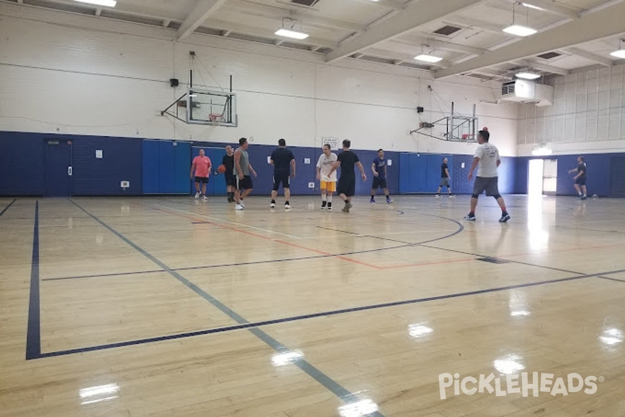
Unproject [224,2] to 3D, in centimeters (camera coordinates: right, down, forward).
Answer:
(-292, -681, 1525)

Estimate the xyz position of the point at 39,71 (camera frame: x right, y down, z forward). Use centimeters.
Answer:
(-1004, -505, 1698)

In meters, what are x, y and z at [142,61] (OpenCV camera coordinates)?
(-6.85, -5.95, 18.64)

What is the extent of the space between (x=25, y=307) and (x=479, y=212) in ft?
37.5

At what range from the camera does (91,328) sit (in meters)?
2.56

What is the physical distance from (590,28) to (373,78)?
33.0 feet

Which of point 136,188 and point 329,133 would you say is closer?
point 136,188

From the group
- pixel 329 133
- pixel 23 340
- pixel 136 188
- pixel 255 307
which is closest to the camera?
pixel 23 340

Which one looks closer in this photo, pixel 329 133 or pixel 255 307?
pixel 255 307

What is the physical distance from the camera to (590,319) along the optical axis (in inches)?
110

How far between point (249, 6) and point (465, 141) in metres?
14.8

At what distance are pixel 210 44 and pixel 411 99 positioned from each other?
11.3 meters

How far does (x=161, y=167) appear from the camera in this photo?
19.4 metres

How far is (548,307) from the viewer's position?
307 cm

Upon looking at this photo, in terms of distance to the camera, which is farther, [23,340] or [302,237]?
[302,237]

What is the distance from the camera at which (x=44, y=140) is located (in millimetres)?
17375

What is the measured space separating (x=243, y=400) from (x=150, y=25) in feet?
64.9

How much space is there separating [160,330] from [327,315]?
0.98m

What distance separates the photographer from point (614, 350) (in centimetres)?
227

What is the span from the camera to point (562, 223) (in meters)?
9.30

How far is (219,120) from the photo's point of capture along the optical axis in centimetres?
1956

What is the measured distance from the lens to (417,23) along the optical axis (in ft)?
53.9

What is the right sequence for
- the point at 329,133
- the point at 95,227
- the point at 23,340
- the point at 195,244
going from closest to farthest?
1. the point at 23,340
2. the point at 195,244
3. the point at 95,227
4. the point at 329,133
